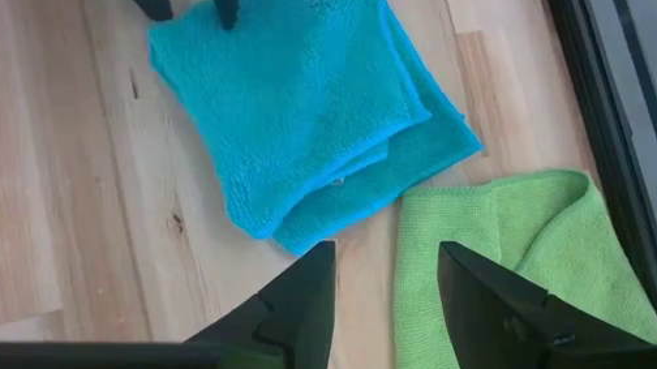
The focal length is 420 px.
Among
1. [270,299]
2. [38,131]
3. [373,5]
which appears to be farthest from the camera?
[373,5]

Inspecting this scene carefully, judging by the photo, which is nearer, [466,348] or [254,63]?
[466,348]

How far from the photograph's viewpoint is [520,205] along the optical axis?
284 millimetres

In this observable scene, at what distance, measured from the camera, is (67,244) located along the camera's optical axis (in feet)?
0.689

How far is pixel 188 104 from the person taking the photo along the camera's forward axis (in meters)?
0.222

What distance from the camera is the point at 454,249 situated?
9.9cm

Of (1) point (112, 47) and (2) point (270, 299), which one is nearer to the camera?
(2) point (270, 299)

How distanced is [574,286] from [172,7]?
0.311 metres

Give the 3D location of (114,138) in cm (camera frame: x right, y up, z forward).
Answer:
(-11.1, 2.4, 22.3)

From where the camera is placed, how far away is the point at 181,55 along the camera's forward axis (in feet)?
0.742

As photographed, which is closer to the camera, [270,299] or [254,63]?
[270,299]

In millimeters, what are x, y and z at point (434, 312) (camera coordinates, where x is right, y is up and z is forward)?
(63, -76, 249)

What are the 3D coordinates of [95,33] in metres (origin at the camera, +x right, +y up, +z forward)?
(-0.124, 0.081, 0.229)

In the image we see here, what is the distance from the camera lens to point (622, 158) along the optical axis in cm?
30.2

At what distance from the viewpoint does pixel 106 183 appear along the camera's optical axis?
219 mm

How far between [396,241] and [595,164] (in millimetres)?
178

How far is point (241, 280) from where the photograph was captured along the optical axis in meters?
0.230

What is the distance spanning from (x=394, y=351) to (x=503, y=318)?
0.194 m

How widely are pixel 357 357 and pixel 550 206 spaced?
0.557 ft

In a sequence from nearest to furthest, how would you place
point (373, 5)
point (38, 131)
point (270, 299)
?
point (270, 299), point (38, 131), point (373, 5)

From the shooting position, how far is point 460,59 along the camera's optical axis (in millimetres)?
293

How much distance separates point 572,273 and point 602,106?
0.127 meters

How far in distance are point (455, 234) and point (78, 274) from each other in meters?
0.202
